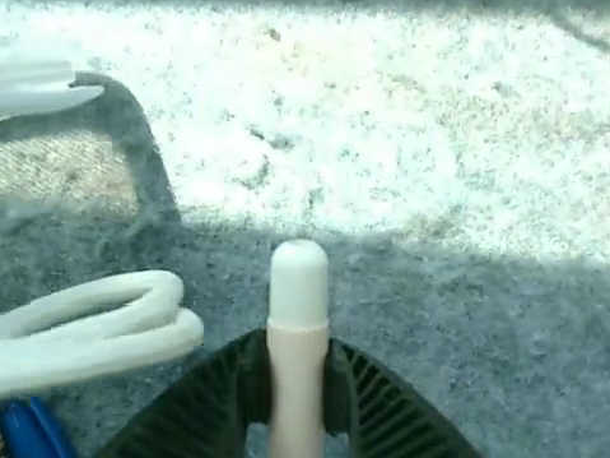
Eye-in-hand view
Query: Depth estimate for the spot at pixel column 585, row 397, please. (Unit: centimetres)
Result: 16.4 centimetres.
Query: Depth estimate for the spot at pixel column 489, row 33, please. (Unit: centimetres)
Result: 18.3 centimetres.
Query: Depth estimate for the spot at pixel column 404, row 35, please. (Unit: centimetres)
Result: 18.8 centimetres.
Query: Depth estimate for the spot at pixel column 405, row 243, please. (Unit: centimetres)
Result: 17.8 centimetres.
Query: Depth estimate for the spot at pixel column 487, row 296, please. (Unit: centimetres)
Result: 17.2 centimetres.
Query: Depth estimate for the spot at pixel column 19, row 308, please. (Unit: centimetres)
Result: 19.2 centimetres.
